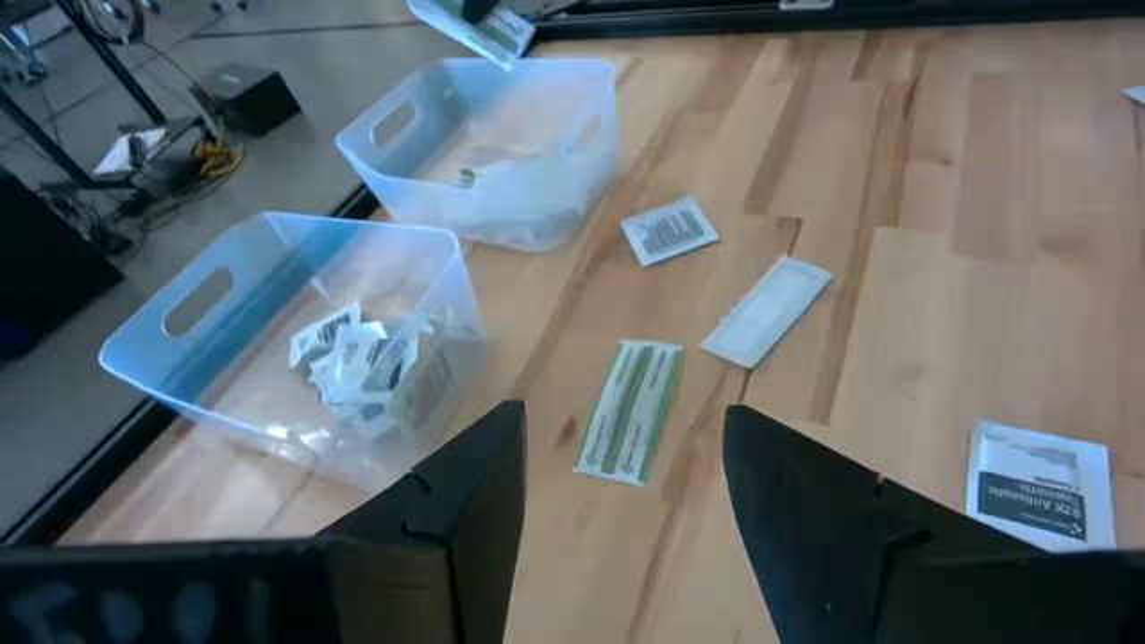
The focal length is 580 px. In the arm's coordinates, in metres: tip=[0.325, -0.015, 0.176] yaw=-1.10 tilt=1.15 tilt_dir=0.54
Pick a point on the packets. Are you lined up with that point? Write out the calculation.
Packets: pixel (1034, 482)
Going straight down, the gripper lands: below the picture
Error right in the picture ≈ 0.162 m
Error up in the picture ≈ 0.065 m
Picture right, in the arm's axes = (cos(yaw), sin(yaw)) = (cos(-1.10), sin(-1.10)) = (0.454, -0.891)
Picture up, in the arm's axes = (-sin(yaw), cos(yaw)) = (0.891, 0.454)
Move = error right * picture right + error up * picture up = 0.162 * (0.454, -0.891) + 0.065 * (0.891, 0.454) = (0.131, -0.115) m
Goal = tip + move = (0.325, -0.015) + (0.131, -0.115) = (0.456, -0.130) m
Length of the move = sqrt(0.131^2 + (-0.115)^2) = 0.174 m
Lined up (within 0.02 m)? 0.174 >= 0.02, so no
